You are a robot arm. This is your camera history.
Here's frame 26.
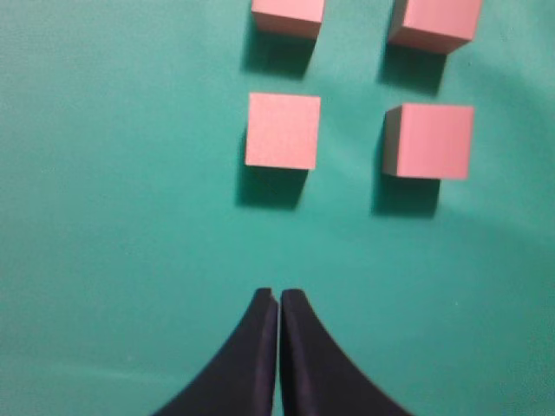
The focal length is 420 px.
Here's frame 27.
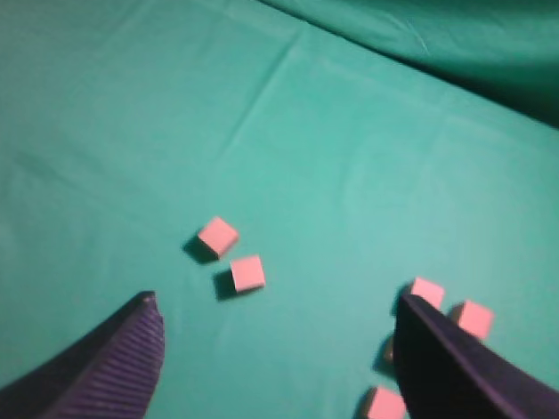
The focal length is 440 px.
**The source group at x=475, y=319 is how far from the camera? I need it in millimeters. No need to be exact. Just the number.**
437

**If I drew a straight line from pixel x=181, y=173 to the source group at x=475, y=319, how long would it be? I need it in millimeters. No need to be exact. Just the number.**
349

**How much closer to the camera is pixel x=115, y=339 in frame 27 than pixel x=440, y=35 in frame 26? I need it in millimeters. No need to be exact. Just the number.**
90

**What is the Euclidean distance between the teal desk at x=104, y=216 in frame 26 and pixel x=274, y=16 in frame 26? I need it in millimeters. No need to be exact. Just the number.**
128

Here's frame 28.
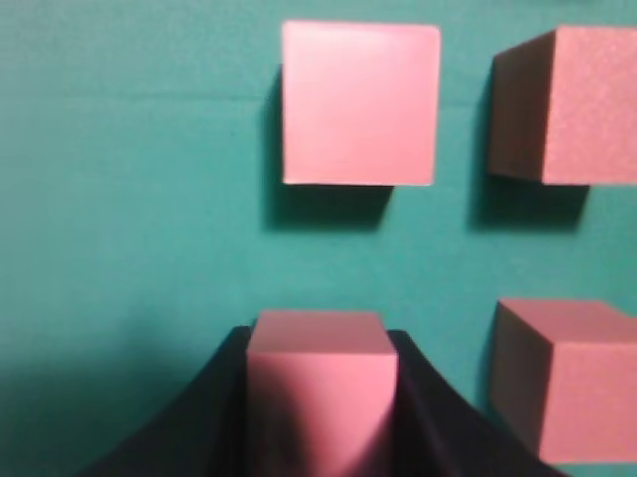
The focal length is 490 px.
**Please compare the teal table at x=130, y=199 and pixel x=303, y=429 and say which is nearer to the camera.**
pixel x=303, y=429

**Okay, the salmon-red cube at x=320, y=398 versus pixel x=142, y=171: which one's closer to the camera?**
salmon-red cube at x=320, y=398

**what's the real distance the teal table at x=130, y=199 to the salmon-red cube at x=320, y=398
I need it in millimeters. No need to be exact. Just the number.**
74

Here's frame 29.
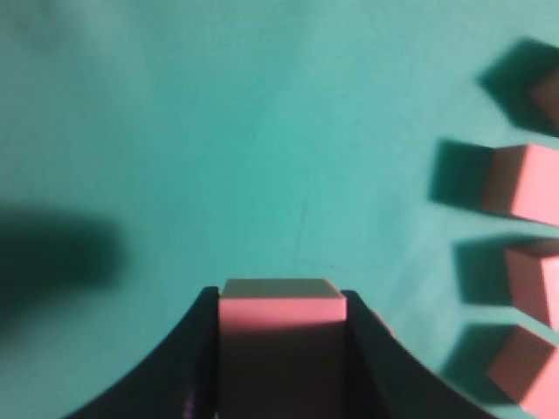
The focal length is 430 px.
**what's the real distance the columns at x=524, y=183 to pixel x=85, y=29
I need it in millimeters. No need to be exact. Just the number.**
206

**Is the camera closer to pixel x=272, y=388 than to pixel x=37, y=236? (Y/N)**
Y

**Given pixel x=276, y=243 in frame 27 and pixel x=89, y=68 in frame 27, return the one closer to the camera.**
pixel x=276, y=243 in frame 27

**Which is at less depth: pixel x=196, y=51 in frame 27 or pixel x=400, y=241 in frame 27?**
pixel x=400, y=241 in frame 27

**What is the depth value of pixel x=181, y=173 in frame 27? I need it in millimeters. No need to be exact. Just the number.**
506

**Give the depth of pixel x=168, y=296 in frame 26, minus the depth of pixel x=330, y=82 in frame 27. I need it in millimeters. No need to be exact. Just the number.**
-344

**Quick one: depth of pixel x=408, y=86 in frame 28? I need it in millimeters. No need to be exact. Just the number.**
100

